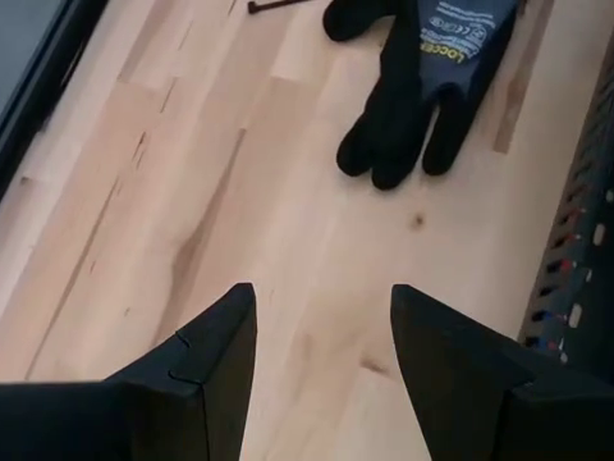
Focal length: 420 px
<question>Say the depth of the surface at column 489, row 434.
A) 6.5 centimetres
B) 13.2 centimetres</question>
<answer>A</answer>
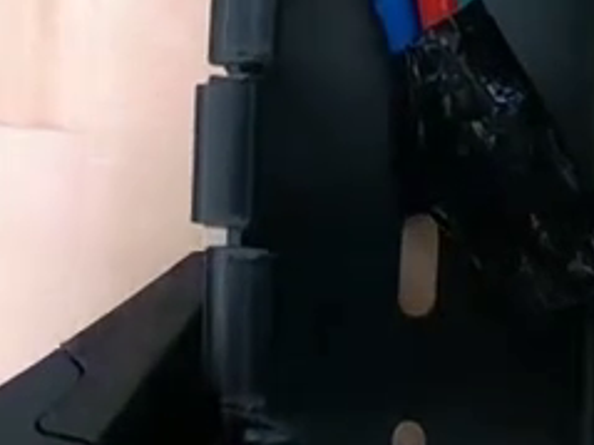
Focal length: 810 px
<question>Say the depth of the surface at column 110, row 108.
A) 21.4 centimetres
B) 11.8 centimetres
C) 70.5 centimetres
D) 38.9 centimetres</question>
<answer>B</answer>
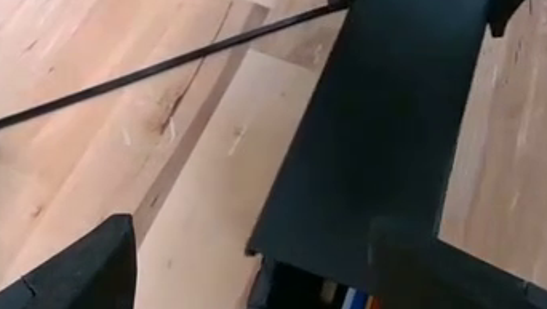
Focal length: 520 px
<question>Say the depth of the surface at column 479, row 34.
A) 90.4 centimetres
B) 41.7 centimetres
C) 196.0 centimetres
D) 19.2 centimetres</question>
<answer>D</answer>
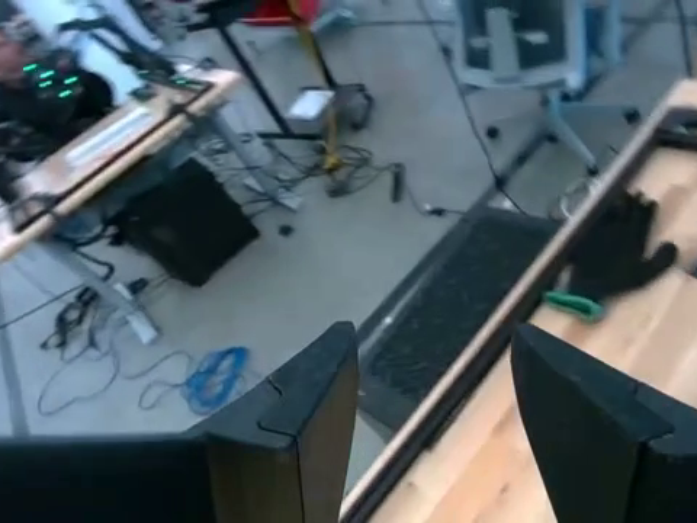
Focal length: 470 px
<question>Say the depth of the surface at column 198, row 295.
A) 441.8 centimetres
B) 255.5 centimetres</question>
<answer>B</answer>
